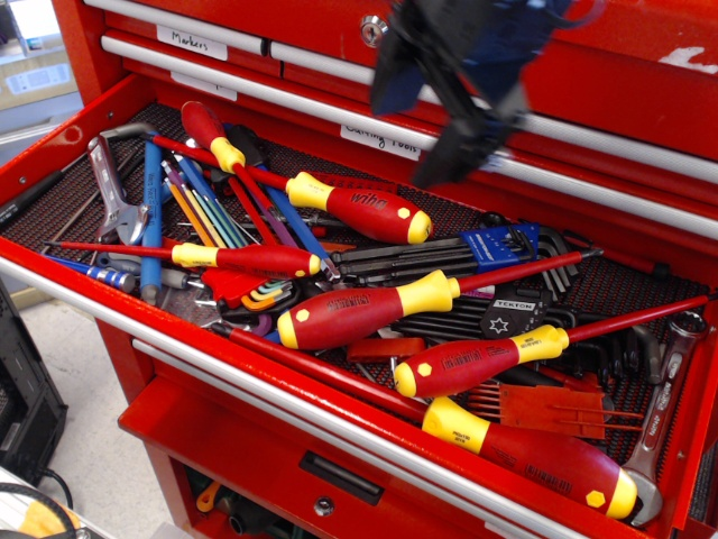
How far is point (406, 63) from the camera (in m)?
0.33
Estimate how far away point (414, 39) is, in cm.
32.0
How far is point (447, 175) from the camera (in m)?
0.33
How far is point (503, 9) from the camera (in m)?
0.27
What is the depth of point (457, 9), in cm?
28.2
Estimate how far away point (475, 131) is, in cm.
29.2
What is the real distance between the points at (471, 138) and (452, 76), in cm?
3.8
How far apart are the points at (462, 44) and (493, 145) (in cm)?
4.4
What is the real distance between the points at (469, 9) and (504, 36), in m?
0.02
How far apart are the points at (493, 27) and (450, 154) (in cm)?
5.6
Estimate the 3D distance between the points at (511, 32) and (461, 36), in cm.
2.0
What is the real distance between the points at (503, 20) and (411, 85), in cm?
8.5
